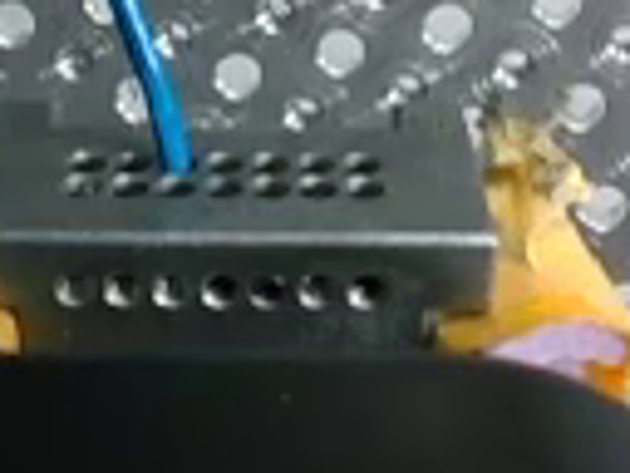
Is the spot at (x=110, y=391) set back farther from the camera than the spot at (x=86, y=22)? no
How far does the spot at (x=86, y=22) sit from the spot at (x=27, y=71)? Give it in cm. 1.6
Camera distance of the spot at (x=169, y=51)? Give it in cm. 27.7
